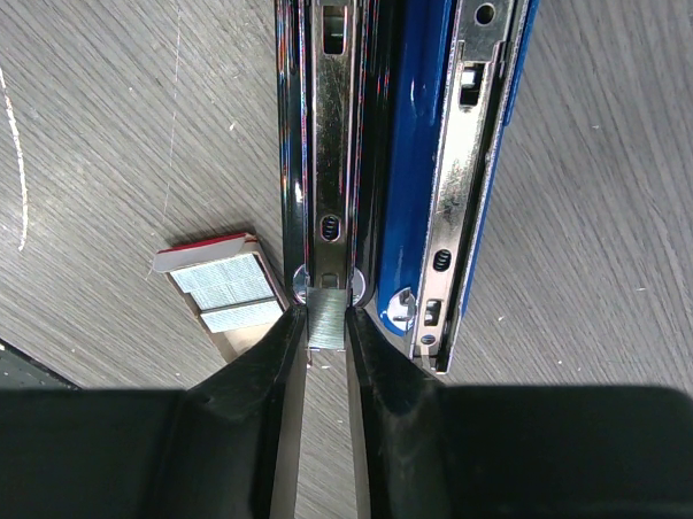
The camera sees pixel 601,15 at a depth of 12.4 cm.
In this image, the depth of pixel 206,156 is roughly 15.4 cm.
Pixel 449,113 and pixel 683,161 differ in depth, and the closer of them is pixel 449,113.
